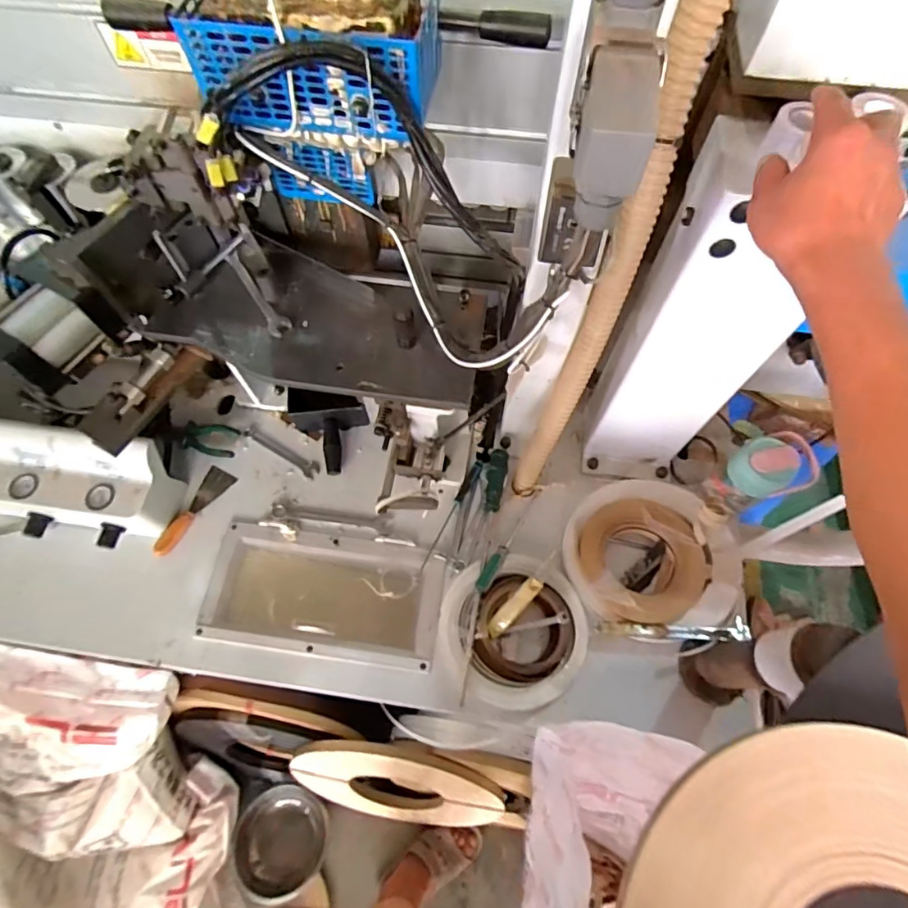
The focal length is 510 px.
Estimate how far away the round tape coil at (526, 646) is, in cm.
78.5
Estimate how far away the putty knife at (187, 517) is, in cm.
87.5
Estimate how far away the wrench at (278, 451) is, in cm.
93.5
